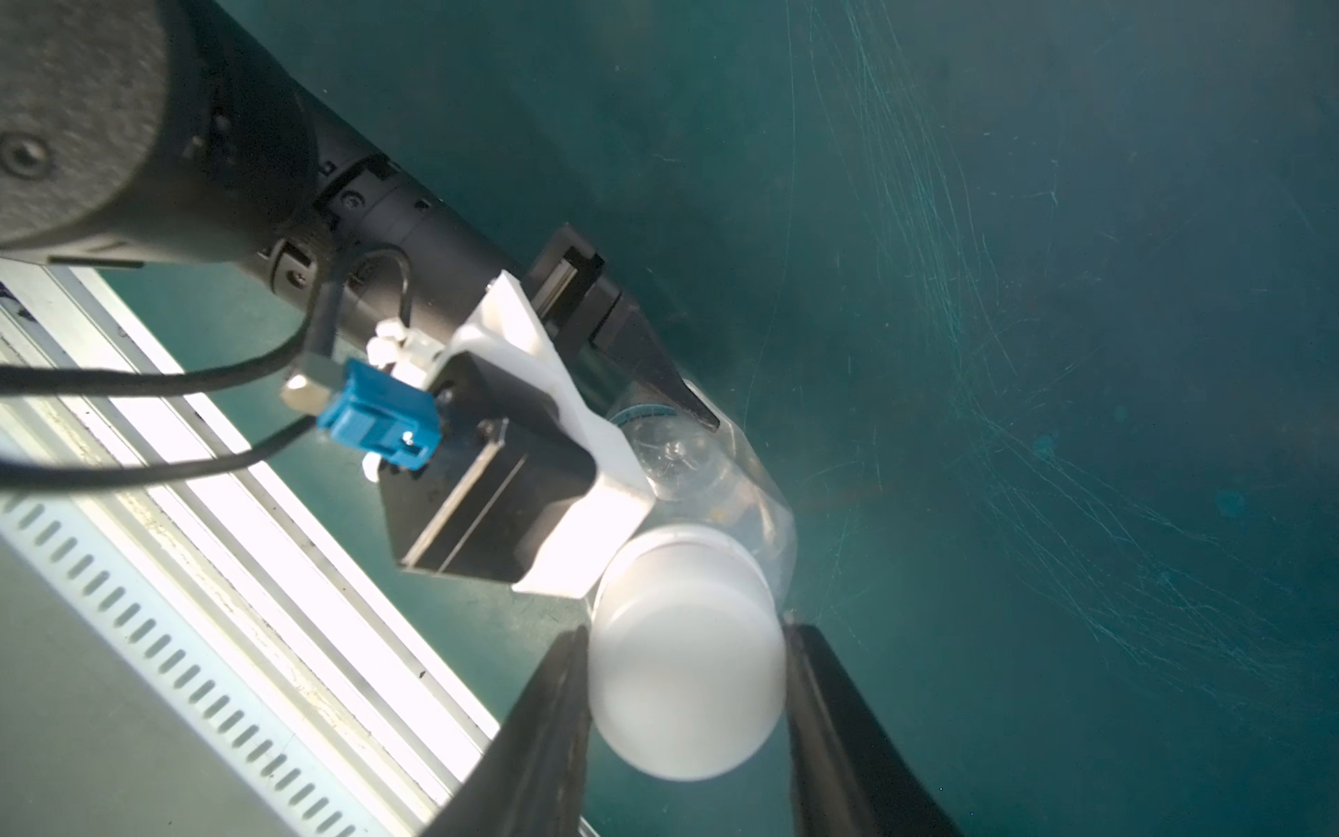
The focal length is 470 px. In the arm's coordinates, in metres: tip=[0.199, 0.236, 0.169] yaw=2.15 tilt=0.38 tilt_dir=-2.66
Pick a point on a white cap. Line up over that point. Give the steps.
White cap: at (685, 673)
Where the gripper would land: (673, 660)
Error right in the image ≈ 0.002 m
Error up in the image ≈ 0.005 m (measured parallel to the ground, though from here the point appears below the landing spot)
Image right, in the arm's axes = (cos(yaw), sin(yaw)) = (cos(2.15), sin(2.15)) = (-0.547, 0.837)
Image up, in the arm's axes = (-sin(yaw), cos(yaw)) = (-0.837, -0.547)
Move = error right × image right + error up × image up = 0.002 × (-0.547, 0.837) + 0.005 × (-0.837, -0.547) = (-0.005, -0.001) m
Target = tip + move = (0.199, 0.236) + (-0.005, -0.001) = (0.194, 0.235) m
Length of the move = √((-0.005)² + (-0.001)²) = 0.005 m
Lined up before the move (within 0.02 m)? 0.005 < 0.02, so yes
